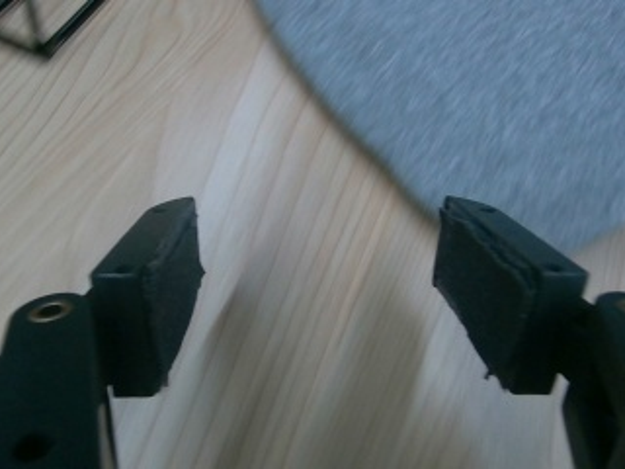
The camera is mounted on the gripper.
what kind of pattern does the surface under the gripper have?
light wood grain
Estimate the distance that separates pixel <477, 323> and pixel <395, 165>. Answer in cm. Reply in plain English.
It's about 6.4 cm.
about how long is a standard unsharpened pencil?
a standard unsharpened pencil is about 19 cm long.
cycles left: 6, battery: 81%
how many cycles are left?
6 cycles
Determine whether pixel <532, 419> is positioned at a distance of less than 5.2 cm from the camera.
no
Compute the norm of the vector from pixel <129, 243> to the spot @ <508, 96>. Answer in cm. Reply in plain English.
Close to 13.2 cm.
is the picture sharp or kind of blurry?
kind of blurry
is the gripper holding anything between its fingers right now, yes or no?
no
